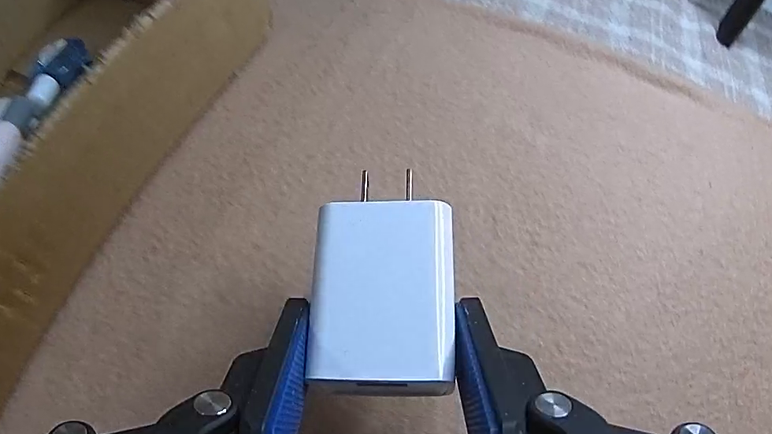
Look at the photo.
| the white rectangular wall charger_width (inches) | 1.3 |
| the white rectangular wall charger real-world length (inches) | 1.8 |
| the open brown cardboard box depth (inches) | 4.8 |
